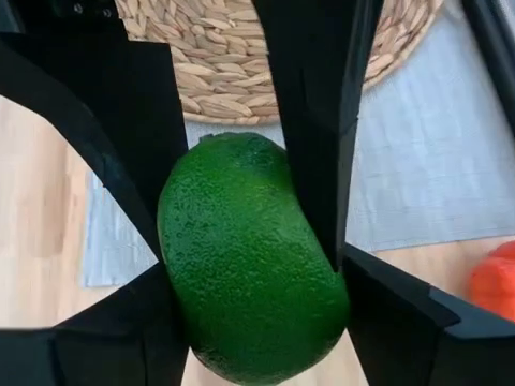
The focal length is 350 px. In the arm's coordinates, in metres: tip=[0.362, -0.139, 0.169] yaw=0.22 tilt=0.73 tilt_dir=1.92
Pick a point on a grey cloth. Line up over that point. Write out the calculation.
Grey cloth: at (440, 189)
Spot straight below the gripper: (270, 254)
Gap right in the picture ≈ 0.134 m
Gap up in the picture ≈ 0.083 m
Picture right, in the arm's axes = (cos(yaw), sin(yaw)) = (cos(0.22), sin(0.22)) = (0.976, 0.218)
Picture up, in the arm's axes = (-sin(yaw), cos(yaw)) = (-0.218, 0.976)
Move = gap right × picture right + gap up × picture up = 0.134 × (0.976, 0.218) + 0.083 × (-0.218, 0.976) = (0.113, 0.110) m
New position = tip + move = (0.362, -0.139) + (0.113, 0.110) = (0.475, -0.029) m
Length of the move = √(0.113² + 0.110²) = 0.158 m
Lined up before the move (within 0.02 m)? 0.158 ≥ 0.02, so no
